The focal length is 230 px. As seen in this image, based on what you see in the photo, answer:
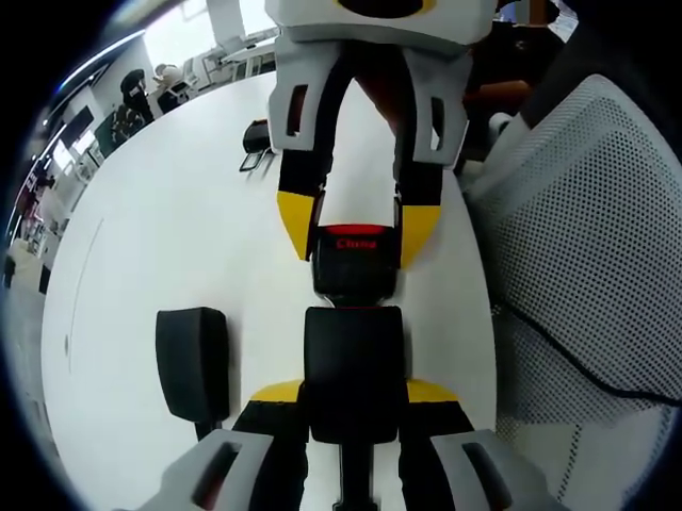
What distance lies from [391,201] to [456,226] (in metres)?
0.056

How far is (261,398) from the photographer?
3.05 inches

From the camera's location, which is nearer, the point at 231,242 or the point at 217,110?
the point at 231,242

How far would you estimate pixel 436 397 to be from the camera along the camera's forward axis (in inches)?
3.06

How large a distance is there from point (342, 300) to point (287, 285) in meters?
0.044

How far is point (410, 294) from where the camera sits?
143mm

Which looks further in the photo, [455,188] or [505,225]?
[455,188]

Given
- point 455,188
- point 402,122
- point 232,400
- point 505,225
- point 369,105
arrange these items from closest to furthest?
point 402,122 < point 232,400 < point 505,225 < point 455,188 < point 369,105

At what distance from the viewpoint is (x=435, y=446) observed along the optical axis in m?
0.047

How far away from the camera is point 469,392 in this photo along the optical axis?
11.5 centimetres

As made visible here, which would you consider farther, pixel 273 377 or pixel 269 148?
pixel 269 148

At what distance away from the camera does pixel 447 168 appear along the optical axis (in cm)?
9.8

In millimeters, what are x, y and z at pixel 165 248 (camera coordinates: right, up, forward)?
(-181, 22, 166)

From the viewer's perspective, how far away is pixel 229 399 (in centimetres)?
11.6

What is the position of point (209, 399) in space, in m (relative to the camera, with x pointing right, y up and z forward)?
(-0.082, -0.075, 0.097)

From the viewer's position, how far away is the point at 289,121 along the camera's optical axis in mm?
90

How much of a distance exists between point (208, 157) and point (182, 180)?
4.4cm

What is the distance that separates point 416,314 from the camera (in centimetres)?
13.7

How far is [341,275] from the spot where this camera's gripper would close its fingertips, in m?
0.057

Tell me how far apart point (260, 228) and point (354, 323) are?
0.113 metres

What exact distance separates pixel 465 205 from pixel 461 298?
84mm

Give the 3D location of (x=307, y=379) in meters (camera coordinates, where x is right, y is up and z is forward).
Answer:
(-0.021, -0.052, 0.098)

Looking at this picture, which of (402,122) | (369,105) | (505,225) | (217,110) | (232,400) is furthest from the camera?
(217,110)

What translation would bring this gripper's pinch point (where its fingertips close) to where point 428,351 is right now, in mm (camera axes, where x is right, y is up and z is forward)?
(45, 8, 12)

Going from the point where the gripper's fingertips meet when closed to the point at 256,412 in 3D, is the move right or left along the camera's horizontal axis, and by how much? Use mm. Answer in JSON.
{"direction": "left", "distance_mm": 39}

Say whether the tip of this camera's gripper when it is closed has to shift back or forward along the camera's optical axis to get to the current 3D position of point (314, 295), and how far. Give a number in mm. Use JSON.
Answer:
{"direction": "forward", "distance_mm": 29}

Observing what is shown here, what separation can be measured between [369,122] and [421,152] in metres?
0.176
